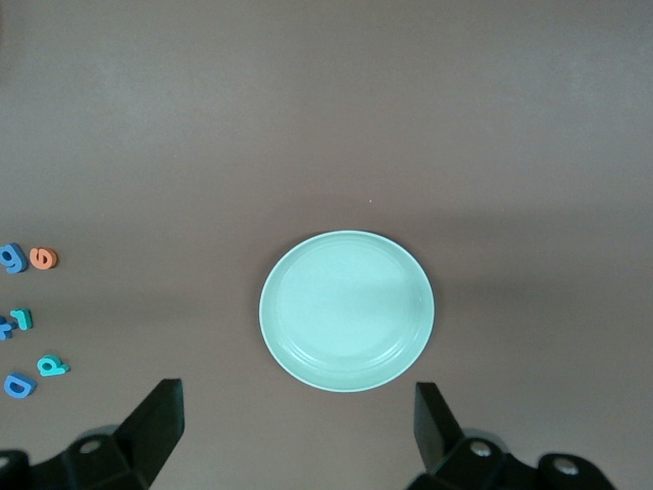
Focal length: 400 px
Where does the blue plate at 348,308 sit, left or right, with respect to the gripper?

Right

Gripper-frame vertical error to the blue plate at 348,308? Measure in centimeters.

Down: 4.9 cm

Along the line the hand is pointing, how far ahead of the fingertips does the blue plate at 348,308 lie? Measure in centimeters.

30.1 cm

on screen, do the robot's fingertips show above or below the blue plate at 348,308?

Below

